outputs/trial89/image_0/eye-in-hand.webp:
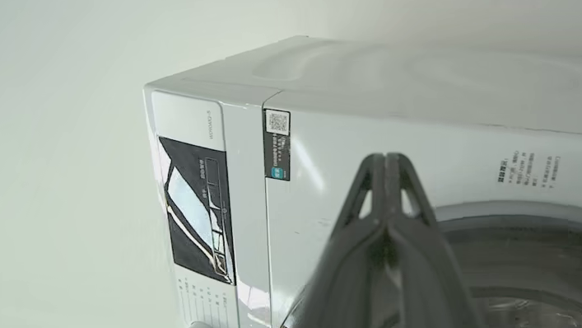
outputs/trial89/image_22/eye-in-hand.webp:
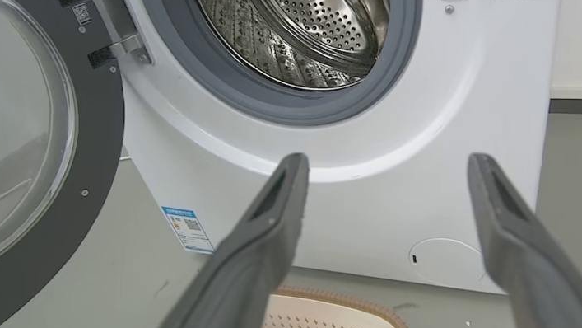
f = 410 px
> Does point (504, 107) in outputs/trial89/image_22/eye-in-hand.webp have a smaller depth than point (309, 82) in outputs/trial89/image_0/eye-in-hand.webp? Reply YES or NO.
YES.
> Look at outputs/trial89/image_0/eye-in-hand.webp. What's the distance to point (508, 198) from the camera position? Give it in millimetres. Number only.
320
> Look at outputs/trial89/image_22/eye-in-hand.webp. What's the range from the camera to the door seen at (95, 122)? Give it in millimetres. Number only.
562
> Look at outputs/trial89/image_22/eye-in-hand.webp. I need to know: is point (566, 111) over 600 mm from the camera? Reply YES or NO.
YES.
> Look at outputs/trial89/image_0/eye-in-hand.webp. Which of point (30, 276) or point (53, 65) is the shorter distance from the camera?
point (53, 65)
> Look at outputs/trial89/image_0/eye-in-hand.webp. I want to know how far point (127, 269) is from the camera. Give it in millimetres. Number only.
1422
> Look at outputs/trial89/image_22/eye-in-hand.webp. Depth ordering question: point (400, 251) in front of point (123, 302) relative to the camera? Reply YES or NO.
YES.
